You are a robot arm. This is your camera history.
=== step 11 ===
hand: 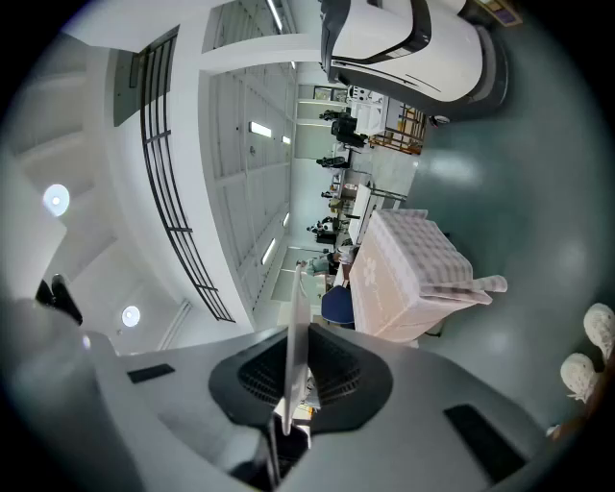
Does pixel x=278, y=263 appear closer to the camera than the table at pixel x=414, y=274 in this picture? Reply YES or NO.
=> NO
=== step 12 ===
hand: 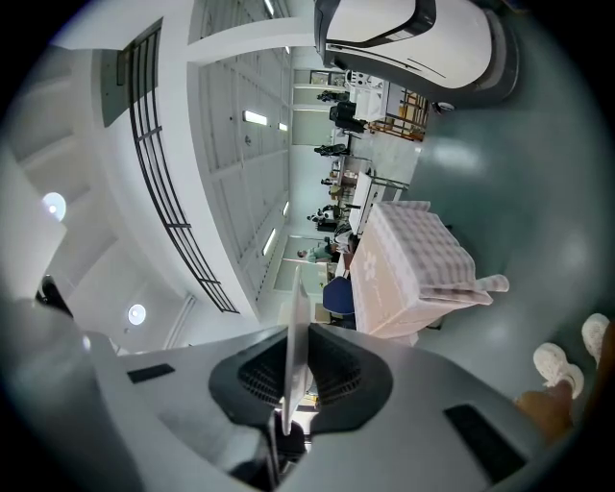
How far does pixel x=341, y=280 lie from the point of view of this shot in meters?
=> 1.60 metres
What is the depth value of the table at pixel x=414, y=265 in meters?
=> 0.43 metres
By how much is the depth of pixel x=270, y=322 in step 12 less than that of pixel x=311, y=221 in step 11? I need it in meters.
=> 2.00 metres
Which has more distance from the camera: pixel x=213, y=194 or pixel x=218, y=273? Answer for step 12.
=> pixel x=218, y=273
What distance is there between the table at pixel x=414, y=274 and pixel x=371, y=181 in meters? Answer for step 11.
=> 3.43 metres
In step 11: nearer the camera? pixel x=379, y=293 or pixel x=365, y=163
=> pixel x=379, y=293
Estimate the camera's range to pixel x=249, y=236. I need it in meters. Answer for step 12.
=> 3.32 metres
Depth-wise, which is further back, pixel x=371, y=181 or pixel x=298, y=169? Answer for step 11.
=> pixel x=298, y=169
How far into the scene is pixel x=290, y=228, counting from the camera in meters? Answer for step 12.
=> 6.22 metres
